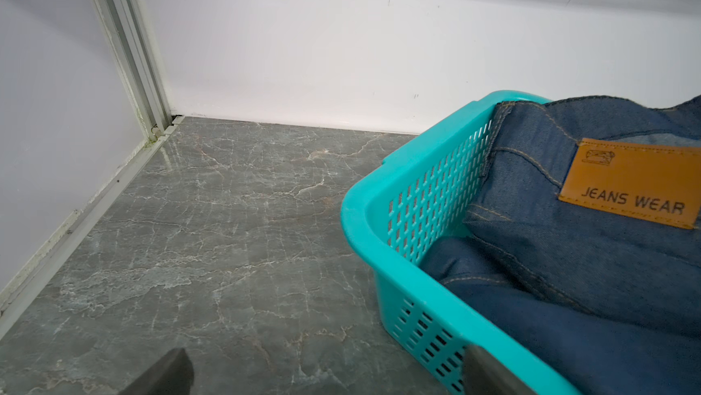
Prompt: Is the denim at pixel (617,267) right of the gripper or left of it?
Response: Right.

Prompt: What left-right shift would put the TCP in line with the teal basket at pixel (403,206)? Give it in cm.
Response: Right: 5.8 cm.

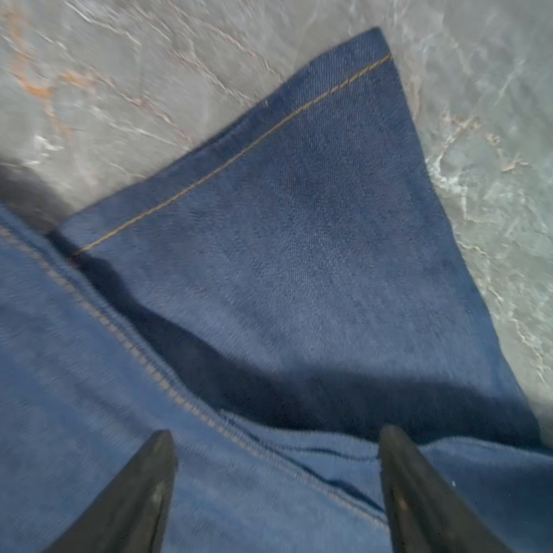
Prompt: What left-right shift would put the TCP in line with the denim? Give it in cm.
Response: Left: 0.5 cm.

